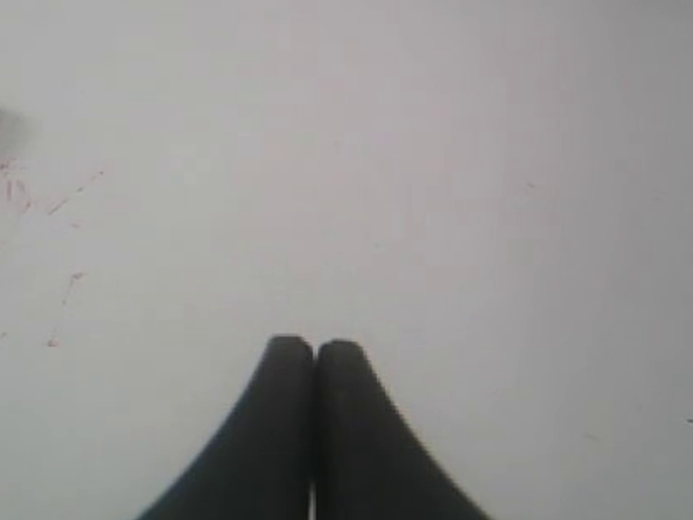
Operator: Work out how far pixel (539, 44) is from the camera's viewpoint.
Robot: About 54.2 cm from the camera.
Operator: Compare the depth of pixel (379, 74) and pixel (283, 159); which is closer to the camera?
Robot: Pixel (283, 159), by the look of it.
Operator: what is distance of pixel (491, 37) to the camera
Robot: It's about 54.5 cm away.
